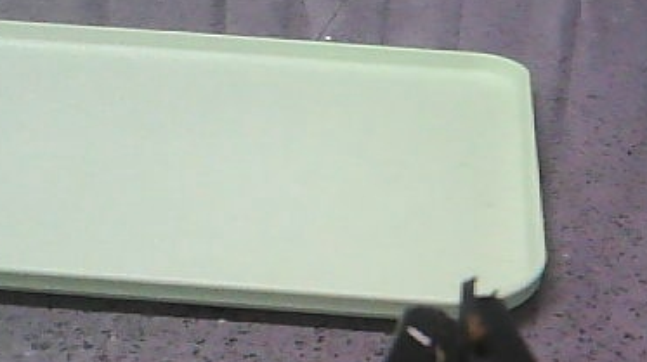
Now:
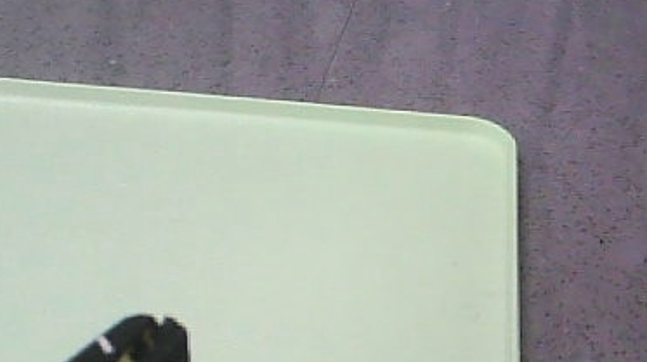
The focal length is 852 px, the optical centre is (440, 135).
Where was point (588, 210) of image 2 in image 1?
[612, 130]
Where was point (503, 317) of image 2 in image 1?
[522, 204]
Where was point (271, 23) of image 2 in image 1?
[264, 0]
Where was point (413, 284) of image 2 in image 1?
[417, 179]
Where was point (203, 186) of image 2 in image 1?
[181, 102]
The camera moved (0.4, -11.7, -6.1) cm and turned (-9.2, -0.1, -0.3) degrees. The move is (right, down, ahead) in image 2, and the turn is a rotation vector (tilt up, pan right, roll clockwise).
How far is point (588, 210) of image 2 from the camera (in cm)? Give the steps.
Same point in image 1: (612, 130)
Lens distortion: small
Corrected for the turn = (612, 130) rotated by (9.2, 0.1, 0.3) degrees = (616, -7)
Disparity in y = -7 - 210 = -217 px
Pixels from centre = -7 - 135 = -142 px
Depth = (focal length * move down - pixels from centre * move ahead) / disparity = (852 * (-11.7) - (-142) * (-6.1)) / (-217) = (-9968.4 - 866.2) / (-217) = -10834.6 / (-217) = 49.9 cm
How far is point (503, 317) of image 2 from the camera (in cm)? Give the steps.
Same point in image 1: (522, 204)
Lens distortion: small
Corrected for the turn = (522, 204) rotated by (9.2, 0.1, 0.3) degrees = (523, 67)
Disparity in y = 67 - 317 = -250 px
Pixels from centre = 67 - 135 = -68 px
Depth = (focal length * move down - pixels from centre * move ahead) / disparity = (852 * (-11.7) - (-68) * (-6.1)) / (-250) = (-9968.4 - 414.8) / (-250) = -10383.2 / (-250) = 41.5 cm
